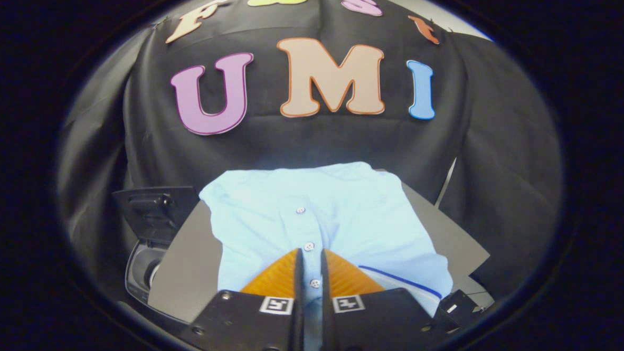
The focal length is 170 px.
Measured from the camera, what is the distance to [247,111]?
44.1cm

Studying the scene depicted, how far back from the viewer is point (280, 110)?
44.9cm

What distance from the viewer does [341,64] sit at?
393 millimetres

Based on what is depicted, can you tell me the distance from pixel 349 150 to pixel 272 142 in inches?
9.54

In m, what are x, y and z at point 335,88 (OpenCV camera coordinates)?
(0.066, -0.283, 0.432)

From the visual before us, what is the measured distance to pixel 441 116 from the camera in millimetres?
506

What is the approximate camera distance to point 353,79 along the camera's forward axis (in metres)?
0.420

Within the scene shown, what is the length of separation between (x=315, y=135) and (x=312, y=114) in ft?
0.247

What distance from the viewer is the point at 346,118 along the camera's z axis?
0.485m

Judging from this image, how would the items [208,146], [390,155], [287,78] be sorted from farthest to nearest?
[390,155]
[208,146]
[287,78]

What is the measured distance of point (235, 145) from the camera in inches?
19.10

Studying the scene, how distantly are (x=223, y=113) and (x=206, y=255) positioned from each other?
1.435 feet

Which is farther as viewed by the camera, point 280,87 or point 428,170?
point 428,170

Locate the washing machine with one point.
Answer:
(141, 267)

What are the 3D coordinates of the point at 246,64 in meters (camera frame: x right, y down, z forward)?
(-0.185, -0.366, 0.366)

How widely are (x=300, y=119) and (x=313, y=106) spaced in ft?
0.190

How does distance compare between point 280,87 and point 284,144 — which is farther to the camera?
point 284,144

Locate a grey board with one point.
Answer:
[186, 262]

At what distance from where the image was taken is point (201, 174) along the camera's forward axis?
505mm
